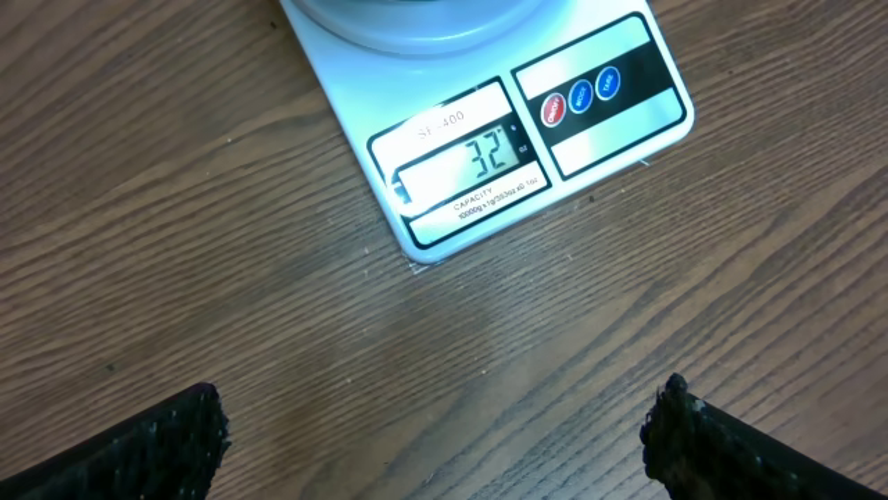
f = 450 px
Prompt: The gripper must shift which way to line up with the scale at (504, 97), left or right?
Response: right

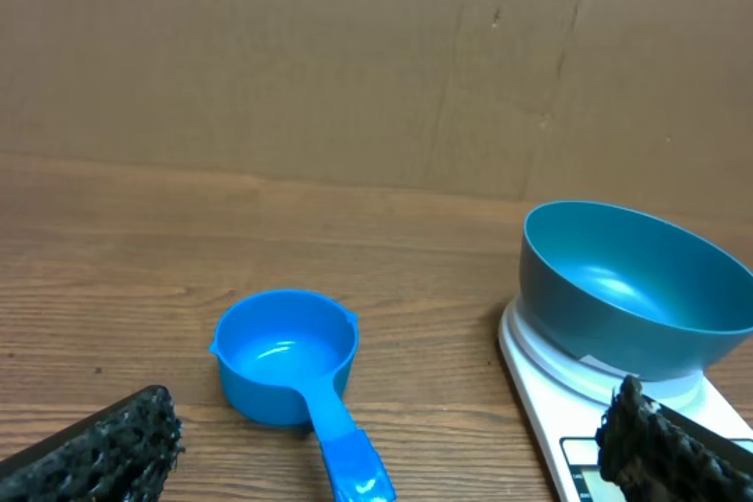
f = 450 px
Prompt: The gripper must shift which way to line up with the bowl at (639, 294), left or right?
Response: right

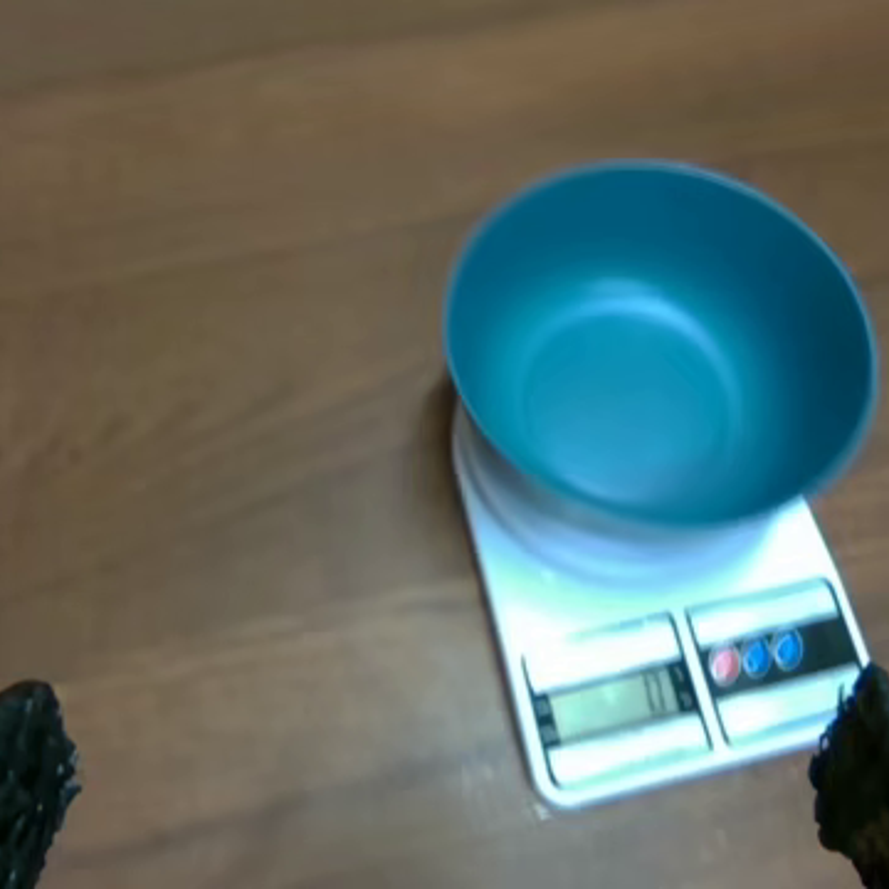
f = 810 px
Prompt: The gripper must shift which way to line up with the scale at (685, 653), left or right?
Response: right

